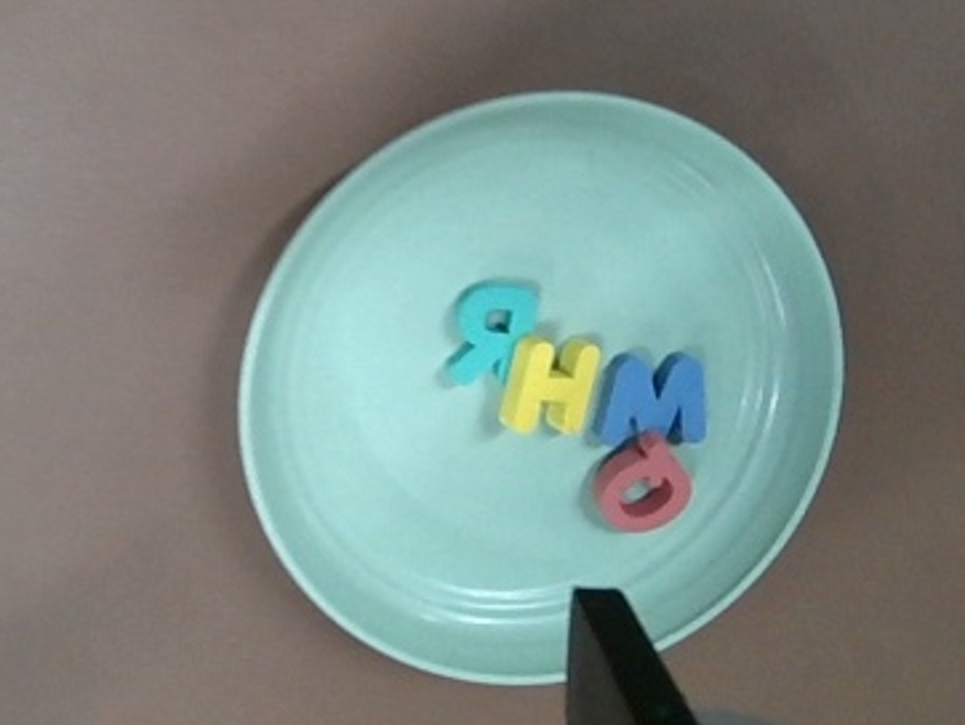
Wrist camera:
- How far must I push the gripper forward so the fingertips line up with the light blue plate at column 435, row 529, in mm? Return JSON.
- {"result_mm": 191}
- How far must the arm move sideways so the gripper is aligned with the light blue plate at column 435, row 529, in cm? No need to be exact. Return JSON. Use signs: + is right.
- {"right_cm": 5}
